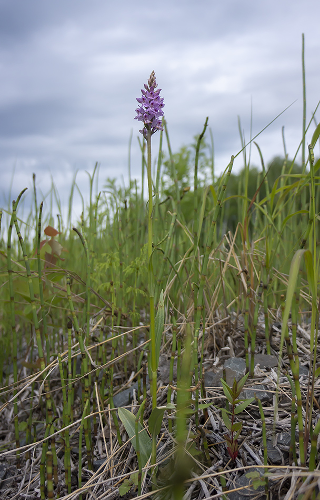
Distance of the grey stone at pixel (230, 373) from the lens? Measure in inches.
18.7 in

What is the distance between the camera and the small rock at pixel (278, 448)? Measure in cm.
39.1 cm

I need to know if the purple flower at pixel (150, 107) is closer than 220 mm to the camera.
no

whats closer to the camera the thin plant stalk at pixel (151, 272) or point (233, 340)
the thin plant stalk at pixel (151, 272)

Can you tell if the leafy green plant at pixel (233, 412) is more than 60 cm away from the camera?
no

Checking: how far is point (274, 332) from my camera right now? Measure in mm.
551 mm

